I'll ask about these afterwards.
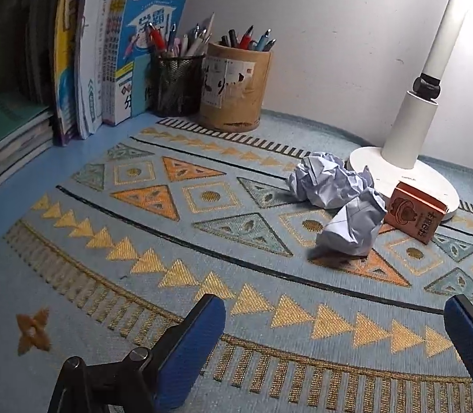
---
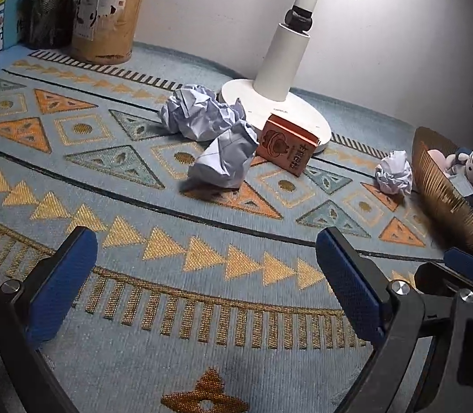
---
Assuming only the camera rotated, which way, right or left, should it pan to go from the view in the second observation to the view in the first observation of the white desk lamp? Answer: Left
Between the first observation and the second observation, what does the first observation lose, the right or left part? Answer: Right
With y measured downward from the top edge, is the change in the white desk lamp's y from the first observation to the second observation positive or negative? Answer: Negative
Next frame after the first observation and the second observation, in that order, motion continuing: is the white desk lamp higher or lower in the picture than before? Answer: Higher
